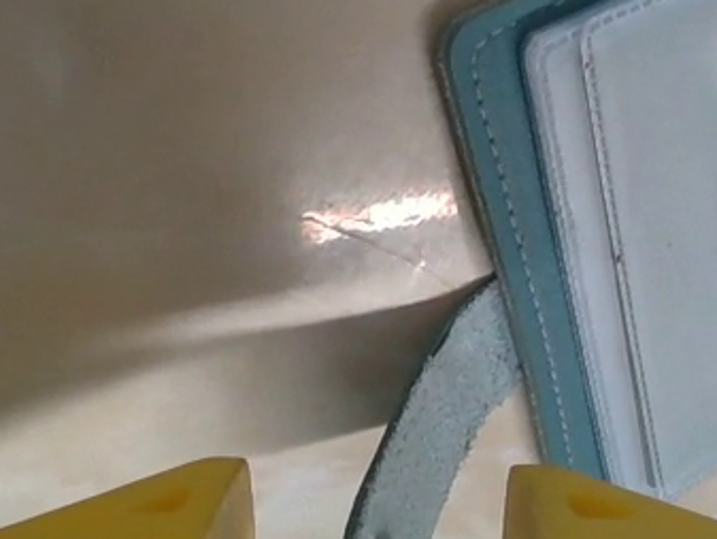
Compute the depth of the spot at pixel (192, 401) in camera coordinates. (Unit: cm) ~11.6 cm
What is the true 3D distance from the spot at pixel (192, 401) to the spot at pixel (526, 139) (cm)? ~5.8 cm
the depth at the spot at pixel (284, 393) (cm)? ~12.2 cm
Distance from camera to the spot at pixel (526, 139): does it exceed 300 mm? Nope
